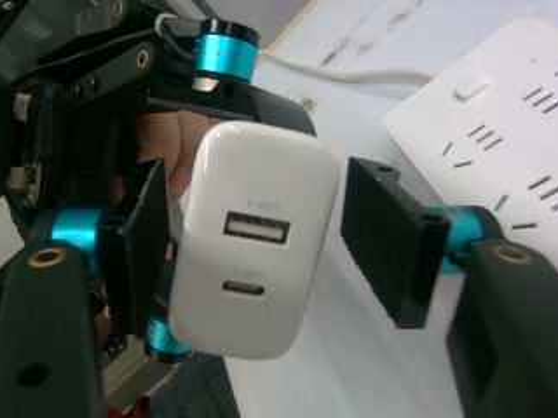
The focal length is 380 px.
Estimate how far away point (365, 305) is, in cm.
19.9
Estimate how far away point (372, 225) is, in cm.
9.6
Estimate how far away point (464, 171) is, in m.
0.168
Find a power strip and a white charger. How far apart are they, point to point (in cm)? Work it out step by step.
Power strip: pixel (492, 129), depth ≈ 16.9 cm
White charger: pixel (265, 169), depth ≈ 8.9 cm
Offset across the image ≈ 11.4 cm
Depth offset = 16.9 - 8.9 = 8.0 cm
Distance = √(offset across the image² + depth offset²) = √(11.4² + 8.0²) = 13.9 cm
